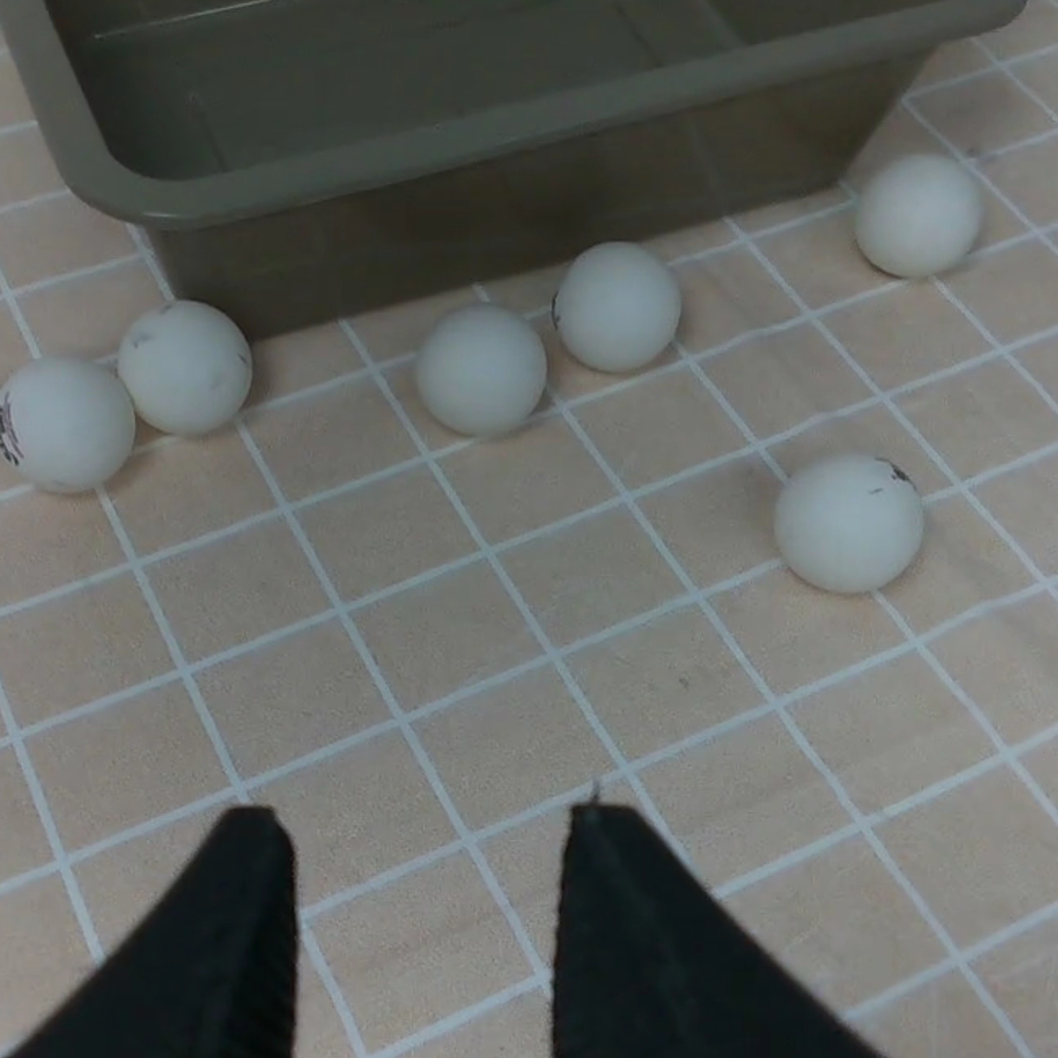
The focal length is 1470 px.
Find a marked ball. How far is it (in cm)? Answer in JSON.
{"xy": [848, 526], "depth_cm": 40.1}
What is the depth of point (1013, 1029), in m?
0.357
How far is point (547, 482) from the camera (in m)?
0.448
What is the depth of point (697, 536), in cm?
43.8
